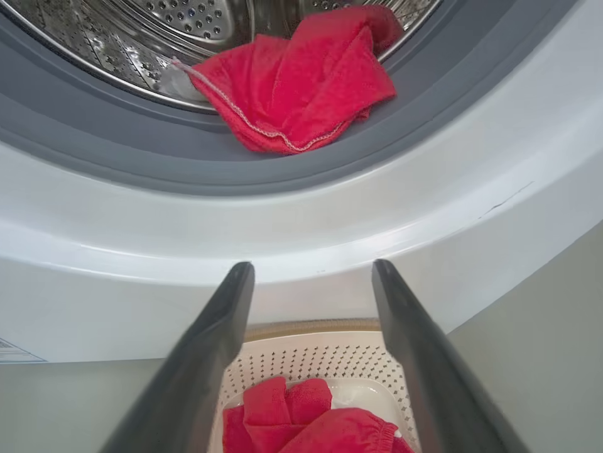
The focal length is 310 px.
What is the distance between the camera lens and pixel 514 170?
0.613 feet

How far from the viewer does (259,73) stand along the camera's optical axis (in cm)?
18.0

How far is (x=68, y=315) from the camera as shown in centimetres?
27.0

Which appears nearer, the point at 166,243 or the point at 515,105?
the point at 515,105

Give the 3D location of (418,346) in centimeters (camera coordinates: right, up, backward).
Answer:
(2.7, -2.7, -7.0)

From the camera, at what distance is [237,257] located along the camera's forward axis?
0.25 m

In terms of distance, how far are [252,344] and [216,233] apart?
0.452ft

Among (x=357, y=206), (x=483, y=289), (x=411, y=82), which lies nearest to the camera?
(x=411, y=82)

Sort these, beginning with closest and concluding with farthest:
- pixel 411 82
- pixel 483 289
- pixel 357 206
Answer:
pixel 411 82, pixel 357 206, pixel 483 289

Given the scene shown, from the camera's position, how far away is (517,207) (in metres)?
0.20

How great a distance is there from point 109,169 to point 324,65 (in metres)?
0.14

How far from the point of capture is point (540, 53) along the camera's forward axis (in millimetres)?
136

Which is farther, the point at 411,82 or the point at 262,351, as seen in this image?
the point at 262,351

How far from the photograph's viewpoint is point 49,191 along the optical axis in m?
0.18

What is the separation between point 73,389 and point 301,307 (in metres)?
0.32

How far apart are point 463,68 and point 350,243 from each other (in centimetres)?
14.1

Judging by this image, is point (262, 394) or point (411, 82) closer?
point (411, 82)

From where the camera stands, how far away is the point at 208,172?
190 millimetres

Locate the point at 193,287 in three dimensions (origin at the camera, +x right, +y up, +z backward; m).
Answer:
(-0.085, -0.048, -0.246)

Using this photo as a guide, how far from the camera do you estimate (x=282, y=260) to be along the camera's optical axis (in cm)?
25.0

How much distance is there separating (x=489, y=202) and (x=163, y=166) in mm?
211

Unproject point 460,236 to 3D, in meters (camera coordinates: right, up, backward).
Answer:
(0.117, -0.007, -0.222)

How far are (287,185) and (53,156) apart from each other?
12.8 centimetres
